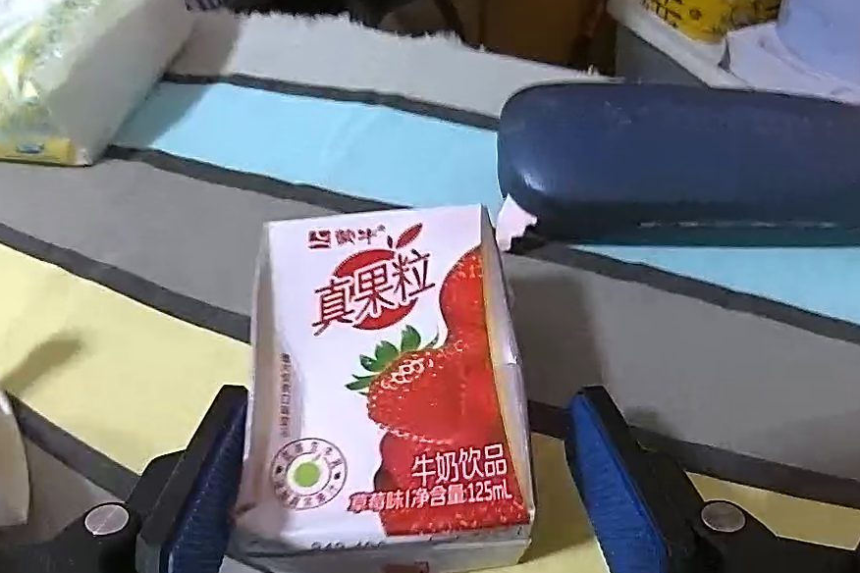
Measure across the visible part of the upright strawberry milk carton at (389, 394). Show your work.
Real size ≈ 5.0 cm
Edges: (249, 405), (522, 384)
Size in the image = sqrt((522 - 249)^2 + (405 - 384)^2) = 274 px
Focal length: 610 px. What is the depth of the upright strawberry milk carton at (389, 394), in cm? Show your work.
Depth = focal length * real size / size in the image = 610 * 5.0 / 274 = 11.1 cm
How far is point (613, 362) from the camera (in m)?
0.149
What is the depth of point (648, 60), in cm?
85.2
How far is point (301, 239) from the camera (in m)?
0.130
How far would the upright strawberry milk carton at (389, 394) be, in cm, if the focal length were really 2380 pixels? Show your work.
Depth = focal length * real size / size in the image = 2380 * 5.0 / 274 = 43.4 cm
